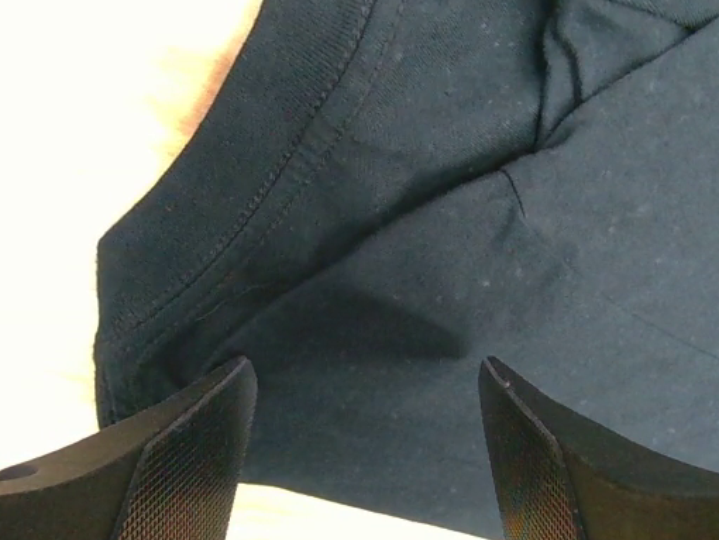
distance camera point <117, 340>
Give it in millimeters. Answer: About 141 millimeters.
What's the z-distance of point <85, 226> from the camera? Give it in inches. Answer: About 5 inches.
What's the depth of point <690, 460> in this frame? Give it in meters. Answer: About 0.20 meters.
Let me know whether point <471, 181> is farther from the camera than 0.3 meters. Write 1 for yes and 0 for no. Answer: 0
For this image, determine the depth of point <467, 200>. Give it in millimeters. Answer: About 139 millimeters.
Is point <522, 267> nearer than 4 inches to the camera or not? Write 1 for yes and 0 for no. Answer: 0
